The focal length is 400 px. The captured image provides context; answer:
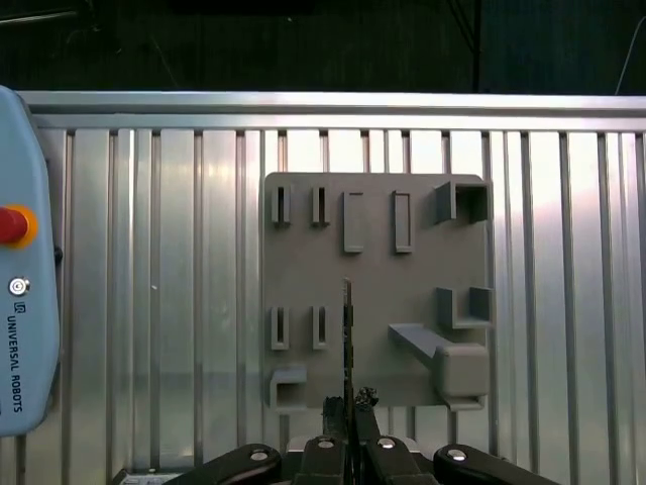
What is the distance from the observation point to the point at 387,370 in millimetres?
371

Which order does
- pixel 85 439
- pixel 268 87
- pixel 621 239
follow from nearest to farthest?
pixel 85 439, pixel 621 239, pixel 268 87

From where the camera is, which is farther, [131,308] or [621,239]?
[621,239]

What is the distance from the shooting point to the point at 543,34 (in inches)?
50.22

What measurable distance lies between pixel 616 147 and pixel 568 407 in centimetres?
26.2

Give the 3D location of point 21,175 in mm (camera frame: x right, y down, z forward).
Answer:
(-251, -61, 331)

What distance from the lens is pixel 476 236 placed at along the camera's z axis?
37.8 centimetres

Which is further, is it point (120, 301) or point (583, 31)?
point (583, 31)

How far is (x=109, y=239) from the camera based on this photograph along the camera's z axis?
0.37 meters

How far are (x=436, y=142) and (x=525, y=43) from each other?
1.17 meters

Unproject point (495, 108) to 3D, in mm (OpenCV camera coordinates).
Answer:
(170, -137, 391)

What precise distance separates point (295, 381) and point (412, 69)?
3.825ft

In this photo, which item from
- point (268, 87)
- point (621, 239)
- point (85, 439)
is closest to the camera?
point (85, 439)

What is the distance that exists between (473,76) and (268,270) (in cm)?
109.5

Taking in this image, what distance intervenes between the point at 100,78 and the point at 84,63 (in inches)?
2.66

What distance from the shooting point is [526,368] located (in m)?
0.38

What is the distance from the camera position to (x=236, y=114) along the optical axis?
1.246 ft

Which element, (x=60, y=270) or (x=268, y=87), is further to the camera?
(x=268, y=87)

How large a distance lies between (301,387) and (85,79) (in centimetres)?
125.9

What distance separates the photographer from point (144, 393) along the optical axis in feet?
1.19

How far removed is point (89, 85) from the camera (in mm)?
1191

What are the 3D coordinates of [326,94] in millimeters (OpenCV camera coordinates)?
(5, -147, 383)

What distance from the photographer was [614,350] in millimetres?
387
